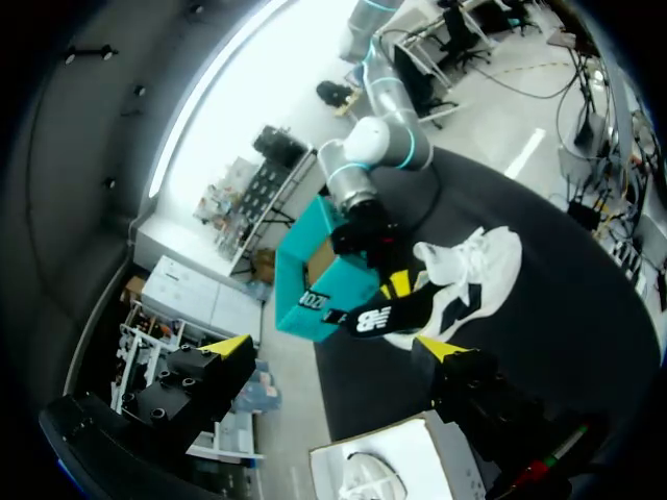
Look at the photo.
(1) Pick the nearer of the spot at (490, 209) and the shoe seen at (474, 261).
Solution: The shoe seen at (474, 261).
(2) More than 73 cm between the camera and the spot at (313, 382)? Reply YES or NO.
Solution: YES.
(3) How far back from the lens is the spot at (449, 374)? In centimeters, please.
Solution: 6.3 cm.
(4) the spot at (170, 261) further than 100 cm from cam
Reply YES or NO.
Solution: YES.
(5) Which lies at the greater depth: the spot at (169, 150) or the spot at (395, 130)?
Solution: The spot at (169, 150).
